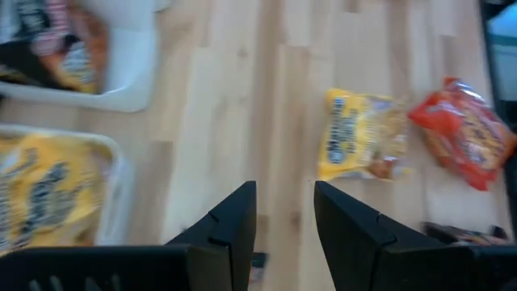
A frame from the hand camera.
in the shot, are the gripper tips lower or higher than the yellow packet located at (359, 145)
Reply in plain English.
In the shot, the gripper tips appear lower than the yellow packet located at (359, 145).
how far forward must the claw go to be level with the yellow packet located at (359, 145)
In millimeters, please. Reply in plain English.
Projected onto the approach axis, the distance from the fingertips to the yellow packet located at (359, 145) comes to 228 mm.
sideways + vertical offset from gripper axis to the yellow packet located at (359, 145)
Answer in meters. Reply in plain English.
To line the gripper up with the yellow packet located at (359, 145) in its own frame, it should move 0.119 m to the right and 0.060 m down.
